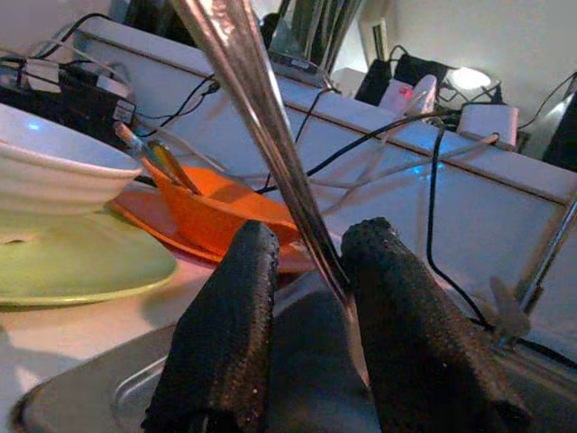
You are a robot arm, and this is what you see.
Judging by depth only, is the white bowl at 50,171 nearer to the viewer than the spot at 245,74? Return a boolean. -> False
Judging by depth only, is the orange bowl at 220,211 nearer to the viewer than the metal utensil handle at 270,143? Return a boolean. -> False
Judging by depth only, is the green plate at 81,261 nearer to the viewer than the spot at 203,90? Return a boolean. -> True
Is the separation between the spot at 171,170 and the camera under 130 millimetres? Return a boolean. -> False
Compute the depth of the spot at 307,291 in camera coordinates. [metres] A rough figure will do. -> I'd estimate 0.37 metres.
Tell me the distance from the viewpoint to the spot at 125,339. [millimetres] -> The camera is 176 millimetres from the spot at 125,339.
